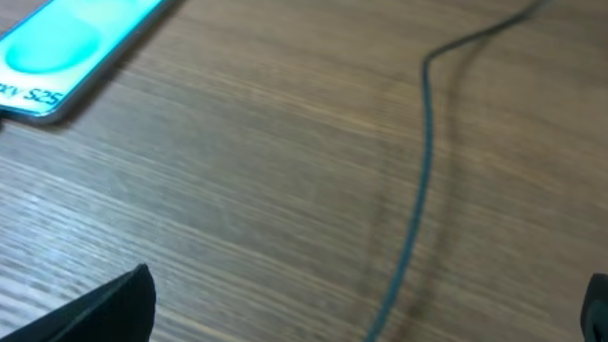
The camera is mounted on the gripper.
Work out how far the gripper fingertips are from the phone @ (25, 78). Round it. 24 cm
